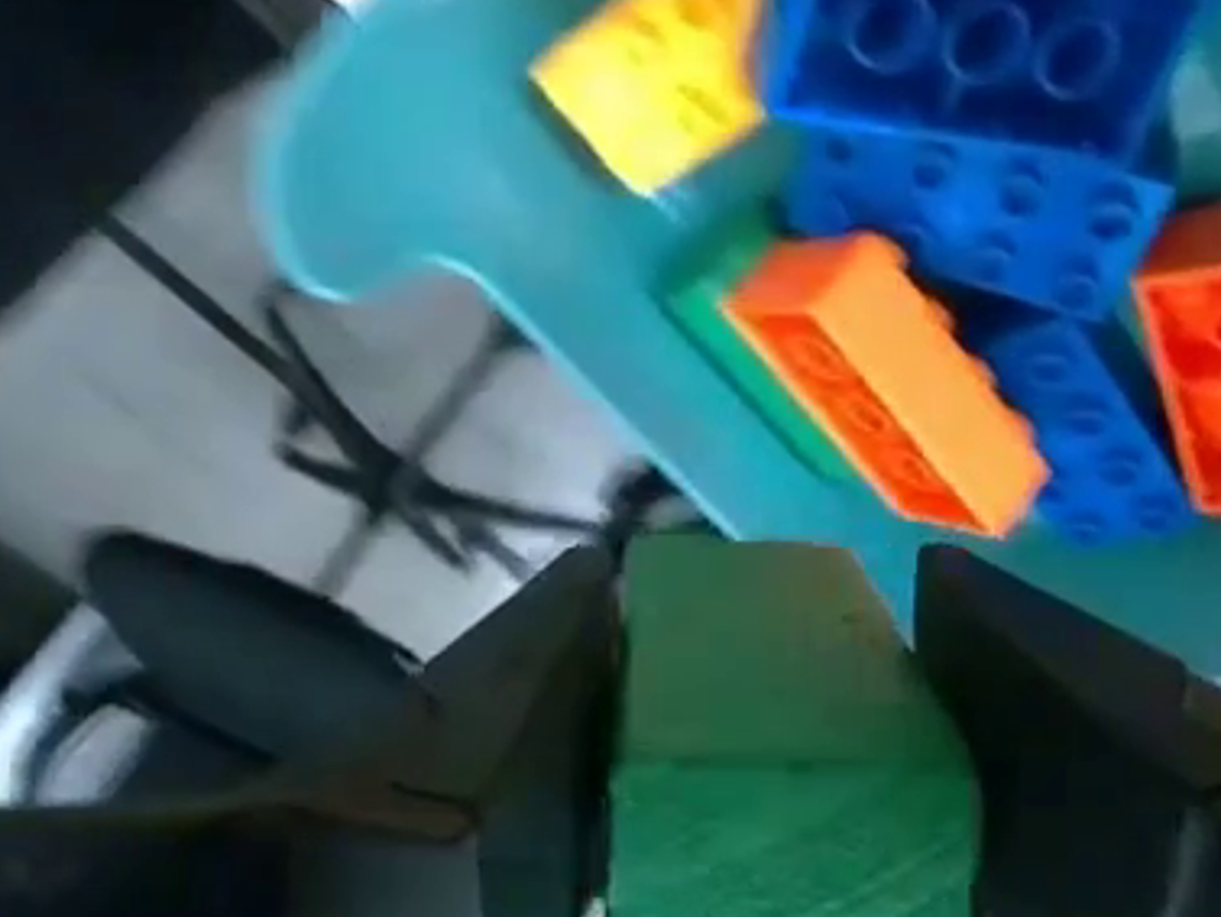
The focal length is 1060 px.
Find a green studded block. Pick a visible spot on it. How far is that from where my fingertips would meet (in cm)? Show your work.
Where the fingertips would meet: pixel (778, 587), depth ≈ 10.9 cm
Green studded block: pixel (762, 763), depth ≈ 7.7 cm
Forward = object depth − fingertip depth = 7.7 − 10.9 = -3.2 cm
Right of the fingertips ≈ -0.4 cm
Down from the fingertips ≈ 0.7 cm
Total distance = √(forward² + right² + down²) = √((-3.2)² + (-0.4)² + 0.7²) = 3.3 cm
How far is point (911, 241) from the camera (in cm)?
20.1
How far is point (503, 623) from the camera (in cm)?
8.5
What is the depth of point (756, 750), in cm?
7.8
